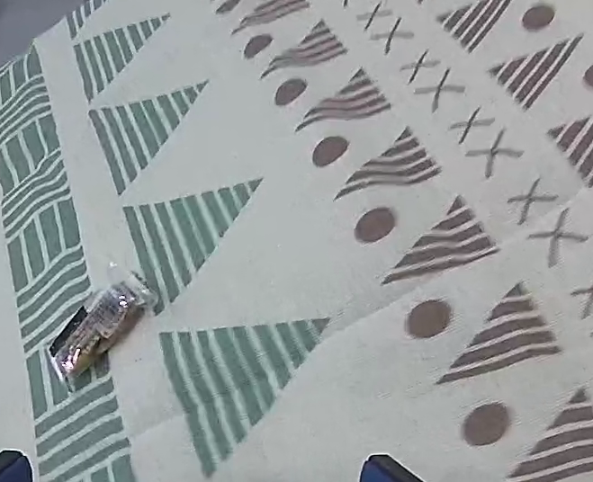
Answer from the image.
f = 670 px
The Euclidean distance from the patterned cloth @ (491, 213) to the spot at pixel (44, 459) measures 219 mm.
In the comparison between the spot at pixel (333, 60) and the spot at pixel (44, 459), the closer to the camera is the spot at pixel (44, 459).
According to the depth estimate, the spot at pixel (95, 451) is 268 mm from the camera.
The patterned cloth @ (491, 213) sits 253 mm from the camera.
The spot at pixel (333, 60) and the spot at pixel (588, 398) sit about 199 mm from each other.
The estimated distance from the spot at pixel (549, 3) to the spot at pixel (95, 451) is 287 mm.
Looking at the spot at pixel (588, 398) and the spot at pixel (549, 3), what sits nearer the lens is the spot at pixel (588, 398).
